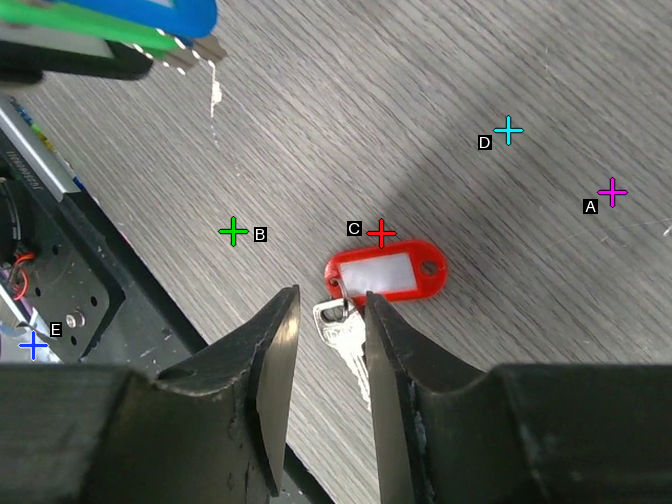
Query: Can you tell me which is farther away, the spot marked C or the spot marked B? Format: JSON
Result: {"answer": "spot marked B"}
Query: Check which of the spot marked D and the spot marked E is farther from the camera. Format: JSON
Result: {"answer": "spot marked E"}
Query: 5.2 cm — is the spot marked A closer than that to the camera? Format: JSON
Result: {"answer": false}
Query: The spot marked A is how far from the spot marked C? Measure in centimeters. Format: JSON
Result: {"answer_cm": 7.3}
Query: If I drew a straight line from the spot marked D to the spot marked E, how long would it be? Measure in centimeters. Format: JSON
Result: {"answer_cm": 32.8}
